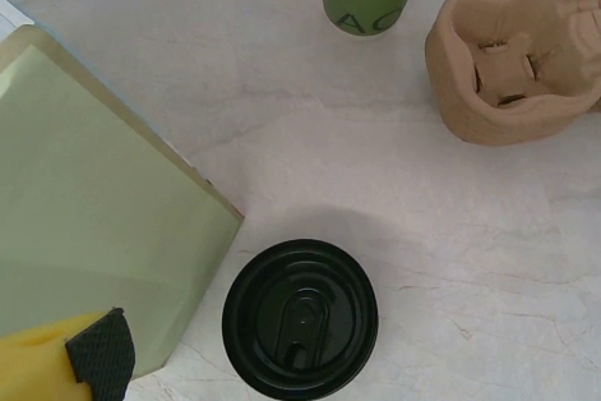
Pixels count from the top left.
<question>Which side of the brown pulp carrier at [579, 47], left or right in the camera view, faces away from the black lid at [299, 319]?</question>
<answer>Right.</answer>
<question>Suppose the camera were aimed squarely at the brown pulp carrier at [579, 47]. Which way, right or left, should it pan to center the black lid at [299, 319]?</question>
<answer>Left.</answer>
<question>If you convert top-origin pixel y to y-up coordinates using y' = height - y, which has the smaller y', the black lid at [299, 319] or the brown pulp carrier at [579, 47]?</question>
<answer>The black lid.</answer>
